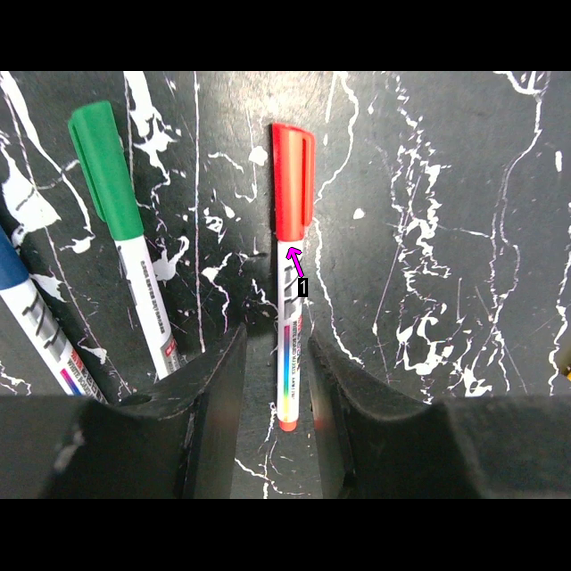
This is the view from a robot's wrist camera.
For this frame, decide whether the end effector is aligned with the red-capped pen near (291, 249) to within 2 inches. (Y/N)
Y

